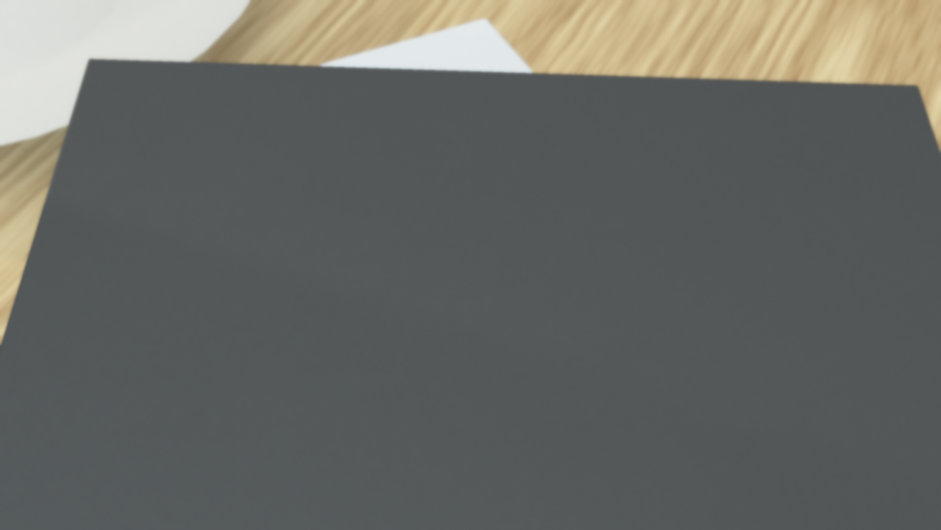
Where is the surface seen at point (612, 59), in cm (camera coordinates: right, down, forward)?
(4.3, -6.2, 45.6)

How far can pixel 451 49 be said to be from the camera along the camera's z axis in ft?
1.221

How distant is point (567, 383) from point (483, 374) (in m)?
0.014

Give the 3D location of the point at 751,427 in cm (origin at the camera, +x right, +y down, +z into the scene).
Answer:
(4.6, 2.6, 24.3)

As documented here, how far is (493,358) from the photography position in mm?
251

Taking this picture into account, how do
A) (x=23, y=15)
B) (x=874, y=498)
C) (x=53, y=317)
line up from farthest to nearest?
(x=23, y=15) → (x=53, y=317) → (x=874, y=498)

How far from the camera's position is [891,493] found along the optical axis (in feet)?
0.769

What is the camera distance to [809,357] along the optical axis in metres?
0.254

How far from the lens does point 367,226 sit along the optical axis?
0.896 ft

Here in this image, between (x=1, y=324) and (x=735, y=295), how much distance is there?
19.3 cm

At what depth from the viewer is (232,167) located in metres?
0.283

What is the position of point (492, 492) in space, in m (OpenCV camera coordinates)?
(0.003, 0.035, 0.232)

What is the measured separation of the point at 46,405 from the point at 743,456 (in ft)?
0.367

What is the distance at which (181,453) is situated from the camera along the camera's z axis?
235mm

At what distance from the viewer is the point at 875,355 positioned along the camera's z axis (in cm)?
25.5

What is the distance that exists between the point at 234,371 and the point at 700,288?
0.083 m

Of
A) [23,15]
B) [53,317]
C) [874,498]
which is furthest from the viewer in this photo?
[23,15]

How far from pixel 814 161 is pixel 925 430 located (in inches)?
2.64

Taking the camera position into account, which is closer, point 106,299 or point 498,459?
point 498,459

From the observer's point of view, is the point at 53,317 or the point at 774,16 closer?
the point at 53,317

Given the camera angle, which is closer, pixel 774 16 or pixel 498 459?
pixel 498 459

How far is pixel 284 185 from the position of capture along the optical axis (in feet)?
0.920

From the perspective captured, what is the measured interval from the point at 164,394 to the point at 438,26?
9.61 inches
